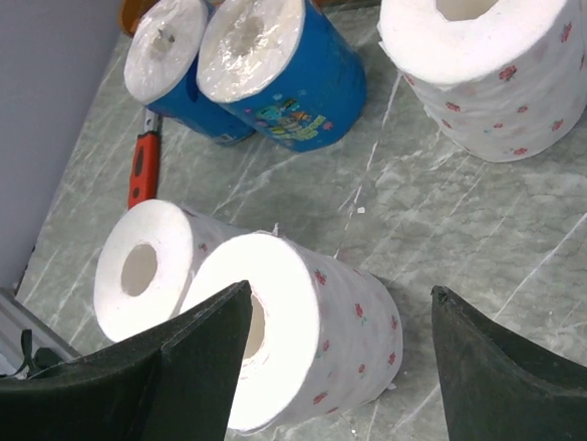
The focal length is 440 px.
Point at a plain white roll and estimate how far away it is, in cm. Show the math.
Position in the image: (162, 240)
Opposite edges: (100, 326), (192, 212)
Span in pixels = sqrt((192 - 100)**2 + (326 - 212)**2) = 146 px
True span ~ 11.1 cm
Depth = focal length * true span / span in pixels = 440 * 11.1 / 146 = 33.5 cm
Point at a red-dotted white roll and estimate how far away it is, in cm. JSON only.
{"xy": [496, 59], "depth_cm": 21.5}
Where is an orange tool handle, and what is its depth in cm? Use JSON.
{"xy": [148, 150], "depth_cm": 52.1}
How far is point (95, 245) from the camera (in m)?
0.556
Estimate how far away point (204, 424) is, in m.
0.105
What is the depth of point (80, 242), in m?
0.576
